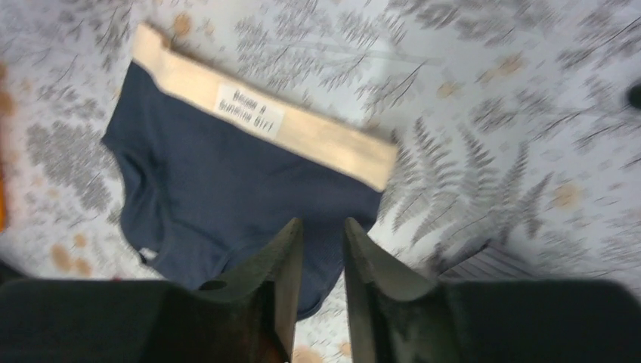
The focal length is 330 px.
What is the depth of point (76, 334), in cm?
3.1
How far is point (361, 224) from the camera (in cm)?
27.0
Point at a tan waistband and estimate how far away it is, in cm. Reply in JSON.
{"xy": [335, 145], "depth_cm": 26.4}
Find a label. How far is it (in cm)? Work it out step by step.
Position in the image: (257, 116)
Opposite edges: (241, 127), (254, 94)
Size in pixels = √((254 − 241)² + (127 − 94)²) = 35 px
True size ≈ 3.1 cm
Depth = focal length × true size / size in pixels = 330 × 3.1 / 35 = 29.2 cm
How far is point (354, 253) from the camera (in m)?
0.10
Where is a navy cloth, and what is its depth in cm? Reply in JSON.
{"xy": [219, 187], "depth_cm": 31.2}
